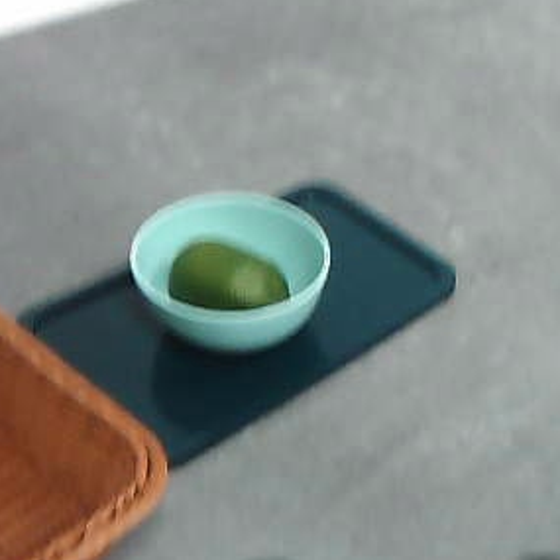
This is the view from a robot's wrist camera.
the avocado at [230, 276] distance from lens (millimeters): 552
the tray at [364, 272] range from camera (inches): 25.2
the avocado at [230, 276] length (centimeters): 7.1
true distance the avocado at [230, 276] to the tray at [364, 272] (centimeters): 11.7
